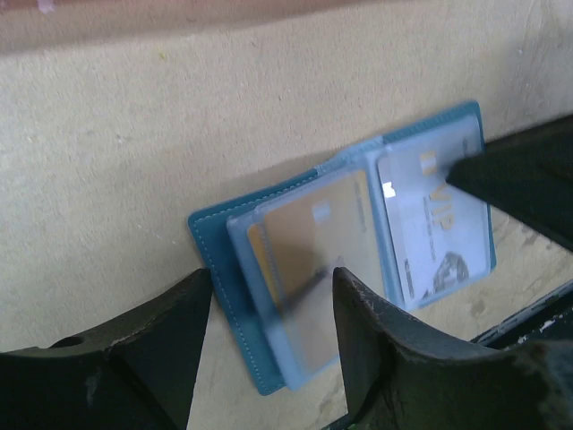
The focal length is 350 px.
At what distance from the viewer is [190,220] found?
14.3 centimetres

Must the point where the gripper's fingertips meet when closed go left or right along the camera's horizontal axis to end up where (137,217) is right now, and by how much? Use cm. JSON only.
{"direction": "left", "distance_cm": 5.2}

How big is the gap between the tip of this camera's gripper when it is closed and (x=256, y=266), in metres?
0.008

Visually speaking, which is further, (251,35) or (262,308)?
(262,308)

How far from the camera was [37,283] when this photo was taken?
0.127m

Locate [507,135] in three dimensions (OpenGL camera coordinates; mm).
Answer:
(115, 44, -184)

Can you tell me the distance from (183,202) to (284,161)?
4.6 cm

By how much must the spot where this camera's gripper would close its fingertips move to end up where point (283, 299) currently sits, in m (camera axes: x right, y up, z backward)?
(0.005, -0.012, -0.012)

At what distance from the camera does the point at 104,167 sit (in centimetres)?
12.6

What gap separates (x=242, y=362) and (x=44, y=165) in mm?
120

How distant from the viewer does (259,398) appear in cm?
18.1

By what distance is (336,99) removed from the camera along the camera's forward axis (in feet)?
0.511

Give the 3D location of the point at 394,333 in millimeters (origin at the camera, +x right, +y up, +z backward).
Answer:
(23, -26, -78)

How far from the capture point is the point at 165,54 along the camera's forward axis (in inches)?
4.91

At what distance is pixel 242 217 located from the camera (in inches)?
5.63

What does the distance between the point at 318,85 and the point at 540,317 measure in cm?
25.4

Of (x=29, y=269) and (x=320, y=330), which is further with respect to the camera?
(x=320, y=330)

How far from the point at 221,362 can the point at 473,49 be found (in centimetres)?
20.3

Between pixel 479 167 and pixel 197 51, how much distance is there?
12.6 centimetres

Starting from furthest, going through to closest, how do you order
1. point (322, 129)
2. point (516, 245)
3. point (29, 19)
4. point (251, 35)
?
point (516, 245), point (322, 129), point (251, 35), point (29, 19)

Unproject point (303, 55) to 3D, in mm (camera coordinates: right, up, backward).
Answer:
(5, 68, -145)

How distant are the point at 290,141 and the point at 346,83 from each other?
1.45 inches

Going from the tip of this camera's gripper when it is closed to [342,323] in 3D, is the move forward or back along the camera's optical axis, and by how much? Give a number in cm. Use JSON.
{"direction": "back", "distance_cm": 2.7}

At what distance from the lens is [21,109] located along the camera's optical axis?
4.43 inches

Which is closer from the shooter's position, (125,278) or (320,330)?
(125,278)

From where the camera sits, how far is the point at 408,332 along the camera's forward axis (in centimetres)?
7.9

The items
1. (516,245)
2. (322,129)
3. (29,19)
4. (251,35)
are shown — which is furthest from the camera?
(516,245)
